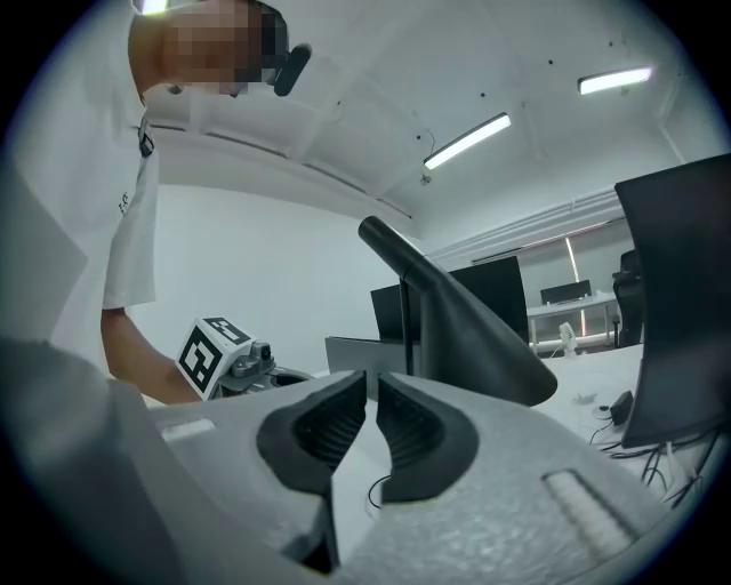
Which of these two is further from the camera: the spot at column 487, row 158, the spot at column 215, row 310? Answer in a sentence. The spot at column 487, row 158 is the more distant one.
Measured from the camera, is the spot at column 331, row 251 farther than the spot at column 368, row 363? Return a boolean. true
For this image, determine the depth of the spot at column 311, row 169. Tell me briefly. 7.1 ft, roughly.
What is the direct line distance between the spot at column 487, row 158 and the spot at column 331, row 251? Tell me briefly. Straight line: 10.6 ft.
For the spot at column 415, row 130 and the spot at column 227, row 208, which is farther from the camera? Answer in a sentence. The spot at column 415, row 130 lies farther out.
